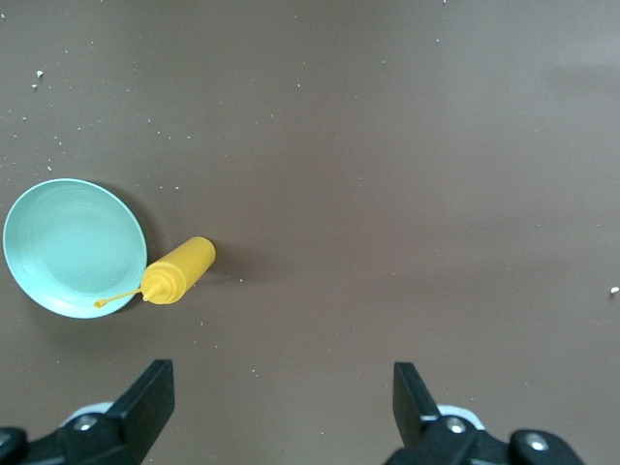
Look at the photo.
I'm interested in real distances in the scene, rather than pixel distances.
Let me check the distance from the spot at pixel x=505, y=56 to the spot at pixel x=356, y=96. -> Approx. 198 millimeters
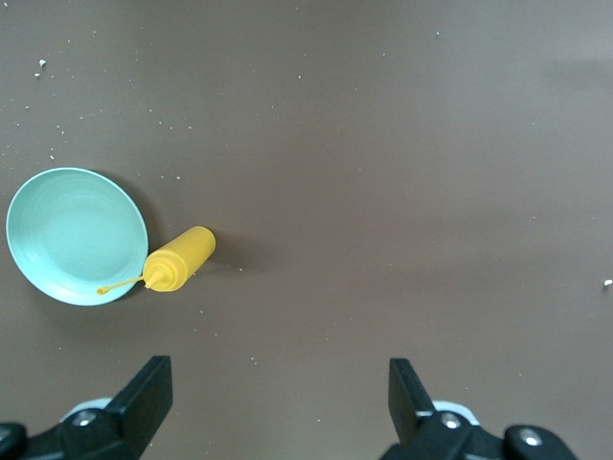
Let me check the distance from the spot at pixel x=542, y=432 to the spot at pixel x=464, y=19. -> Approx. 513 millimeters
